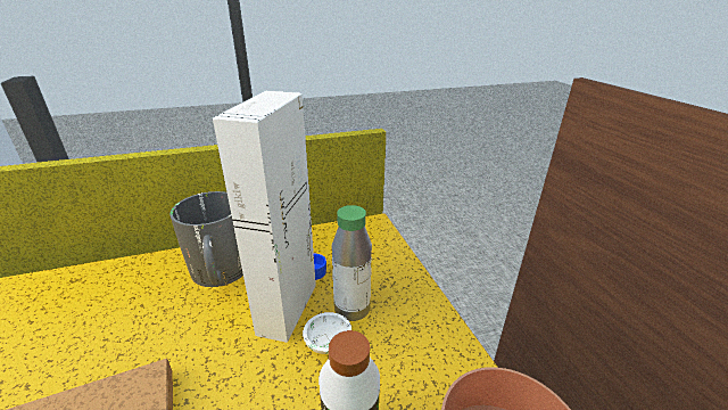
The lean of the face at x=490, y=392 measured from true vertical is 1 degree.
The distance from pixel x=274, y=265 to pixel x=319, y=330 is 11.1 cm.
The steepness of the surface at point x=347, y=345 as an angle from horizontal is 0 degrees.
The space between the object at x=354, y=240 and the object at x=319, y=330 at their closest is 0.5 cm.
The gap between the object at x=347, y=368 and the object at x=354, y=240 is 10.5 cm.
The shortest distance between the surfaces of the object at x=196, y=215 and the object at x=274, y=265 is 6.0 cm.
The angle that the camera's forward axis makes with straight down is 60 degrees.
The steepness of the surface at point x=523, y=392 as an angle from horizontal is 90 degrees.
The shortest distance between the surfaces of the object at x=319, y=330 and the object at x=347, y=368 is 5.7 cm.
